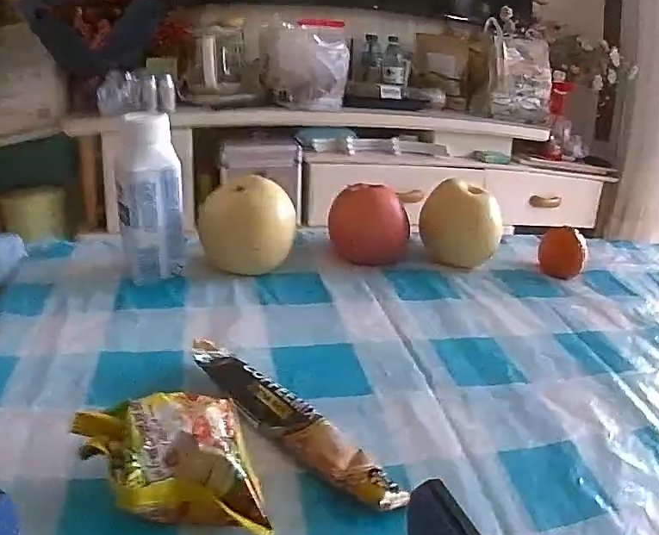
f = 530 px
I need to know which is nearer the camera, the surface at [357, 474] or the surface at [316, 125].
the surface at [357, 474]

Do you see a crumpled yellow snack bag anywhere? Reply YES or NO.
YES

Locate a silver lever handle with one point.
not found

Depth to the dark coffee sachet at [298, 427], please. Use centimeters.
25.7 cm

